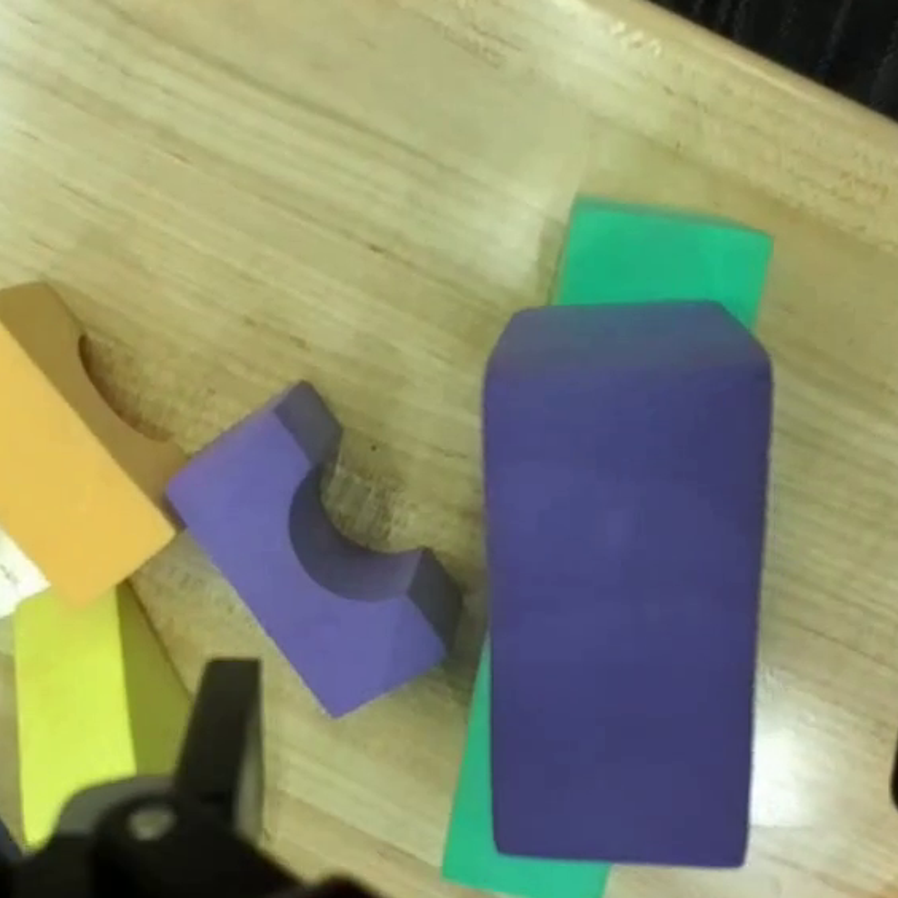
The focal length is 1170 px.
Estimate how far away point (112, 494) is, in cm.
29.1
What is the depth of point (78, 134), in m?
0.302
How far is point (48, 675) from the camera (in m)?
0.333
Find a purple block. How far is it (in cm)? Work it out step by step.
Location: (629, 589)
Endpoints: (492, 584), (760, 584)
Size in pixels = 760 - 492 = 268 px
Actual size: about 3.5 cm
Depth = focal length * actual size / size in pixels = 1170 * 3.5 / 268 = 15.3 cm
